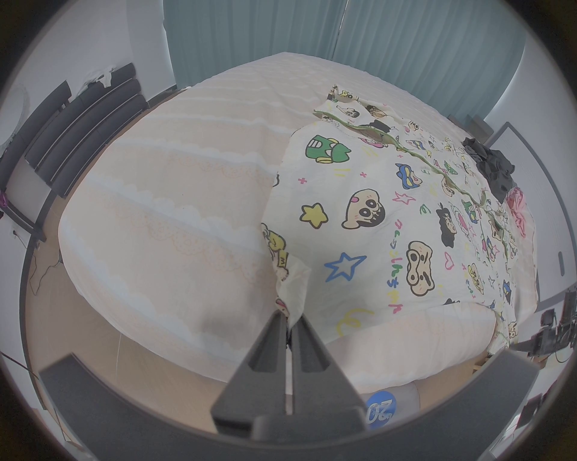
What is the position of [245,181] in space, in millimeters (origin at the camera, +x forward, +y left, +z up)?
(139, 41, 46)

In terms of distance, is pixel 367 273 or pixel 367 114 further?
pixel 367 114

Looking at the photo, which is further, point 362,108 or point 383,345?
point 362,108

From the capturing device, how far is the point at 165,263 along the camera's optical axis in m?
0.098

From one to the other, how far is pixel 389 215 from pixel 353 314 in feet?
0.309

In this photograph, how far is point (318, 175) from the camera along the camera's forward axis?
0.474 feet

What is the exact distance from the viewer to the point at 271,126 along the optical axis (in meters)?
0.187

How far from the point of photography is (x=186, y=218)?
11.6 centimetres

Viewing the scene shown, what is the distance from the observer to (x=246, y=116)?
197 millimetres

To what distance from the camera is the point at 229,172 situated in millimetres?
141

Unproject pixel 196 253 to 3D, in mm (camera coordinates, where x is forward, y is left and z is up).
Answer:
(105, 69, -17)

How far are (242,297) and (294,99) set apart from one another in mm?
335

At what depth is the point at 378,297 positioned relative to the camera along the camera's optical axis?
0.100 metres

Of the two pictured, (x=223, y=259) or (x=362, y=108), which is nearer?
(x=223, y=259)

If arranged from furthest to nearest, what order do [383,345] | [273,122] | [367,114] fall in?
[367,114], [273,122], [383,345]

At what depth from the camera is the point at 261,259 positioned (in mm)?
109

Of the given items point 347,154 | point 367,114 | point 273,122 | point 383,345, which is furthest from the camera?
point 367,114

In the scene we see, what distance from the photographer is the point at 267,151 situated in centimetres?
16.1

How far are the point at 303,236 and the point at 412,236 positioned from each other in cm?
10.6

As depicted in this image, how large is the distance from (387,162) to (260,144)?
0.157m

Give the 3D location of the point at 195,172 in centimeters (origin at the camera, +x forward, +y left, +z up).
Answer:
(13.8, 9.5, 5.9)

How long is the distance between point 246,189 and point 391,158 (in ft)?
0.610

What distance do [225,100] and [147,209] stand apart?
25.2cm
